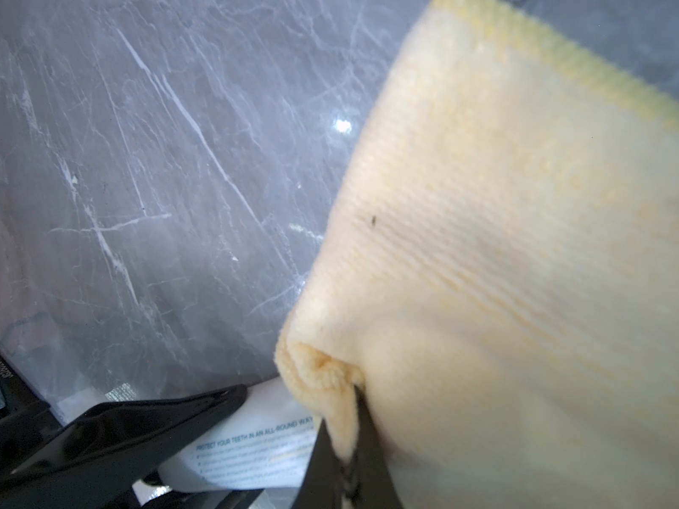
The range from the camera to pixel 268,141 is 11.6 cm.
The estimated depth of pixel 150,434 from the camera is 10.7 cm.
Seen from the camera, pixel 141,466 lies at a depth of 10.4 cm.
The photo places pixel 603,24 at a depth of 6.7 cm.
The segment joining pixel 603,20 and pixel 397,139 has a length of 5.5 cm.
